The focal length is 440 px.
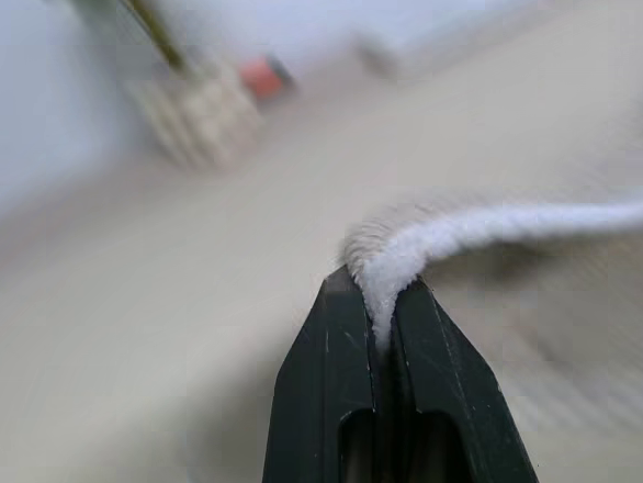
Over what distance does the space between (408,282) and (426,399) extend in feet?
0.074

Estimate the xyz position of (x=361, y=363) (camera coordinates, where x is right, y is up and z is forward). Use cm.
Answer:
(0.6, -1.8, 6.5)

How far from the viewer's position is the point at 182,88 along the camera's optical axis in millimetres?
397

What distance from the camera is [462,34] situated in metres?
0.410

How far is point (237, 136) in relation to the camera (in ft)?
1.351

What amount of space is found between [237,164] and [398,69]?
6.88 inches

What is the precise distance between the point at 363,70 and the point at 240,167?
16.5cm

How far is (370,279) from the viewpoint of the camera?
78 mm

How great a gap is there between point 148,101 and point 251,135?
0.343 feet

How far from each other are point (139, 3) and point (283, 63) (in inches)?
7.04

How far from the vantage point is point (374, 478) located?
6.4 centimetres

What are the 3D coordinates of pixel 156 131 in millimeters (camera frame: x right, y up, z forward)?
(-166, 111, 435)

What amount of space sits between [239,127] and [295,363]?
389 mm

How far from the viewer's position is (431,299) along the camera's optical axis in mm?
75

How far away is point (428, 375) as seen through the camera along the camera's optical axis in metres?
0.063

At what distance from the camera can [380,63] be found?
1.399 ft

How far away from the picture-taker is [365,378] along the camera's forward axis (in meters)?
0.063

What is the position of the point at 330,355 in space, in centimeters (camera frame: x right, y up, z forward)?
(0.1, -1.7, 6.7)
